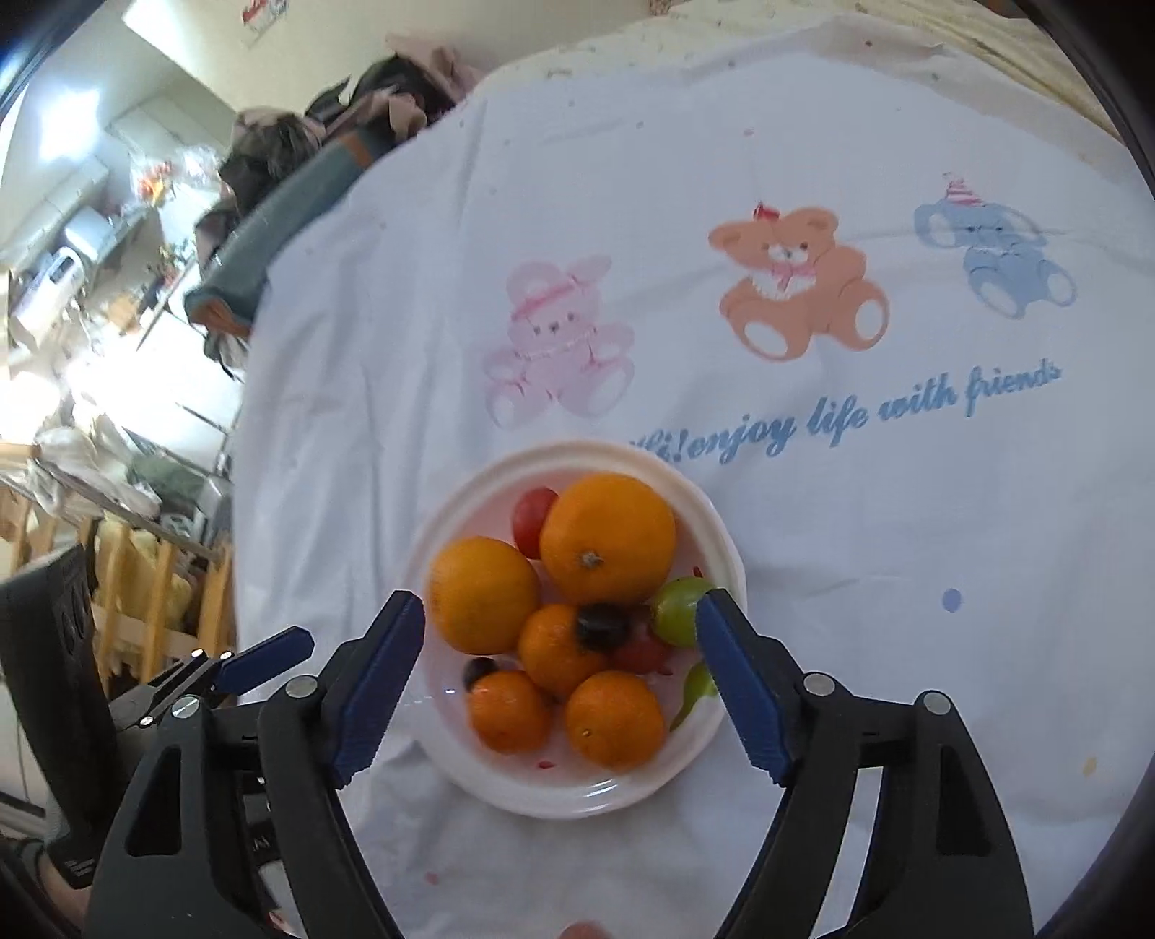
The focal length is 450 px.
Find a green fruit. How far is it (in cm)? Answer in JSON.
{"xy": [676, 604], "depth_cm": 16.8}
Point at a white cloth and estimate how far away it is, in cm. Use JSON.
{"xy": [920, 500], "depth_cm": 15.3}
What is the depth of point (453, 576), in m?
0.208
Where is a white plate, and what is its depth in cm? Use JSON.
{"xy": [551, 784], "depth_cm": 17.8}
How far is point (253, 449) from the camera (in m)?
0.401
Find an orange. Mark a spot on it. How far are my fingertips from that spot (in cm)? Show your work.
Where the fingertips would meet: at (563, 603), depth ≈ 12.9 cm
Orange: at (607, 533), depth ≈ 18.2 cm
Ahead = object depth − fingertip depth = 18.2 − 12.9 = 5.3 cm
Right of the fingertips ≈ 1.8 cm
Down from the fingertips ≈ -1.5 cm
Distance = √(ahead² + right² + down²) = √(5.3² + 1.8² + (-1.5)²) = 5.8 cm
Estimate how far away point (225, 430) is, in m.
1.988
